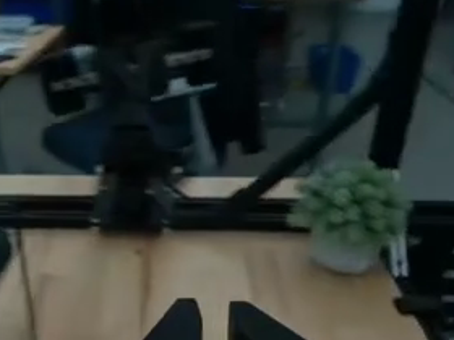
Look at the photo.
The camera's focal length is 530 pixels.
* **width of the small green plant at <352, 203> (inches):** 5.6
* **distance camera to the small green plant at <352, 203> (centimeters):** 66.0
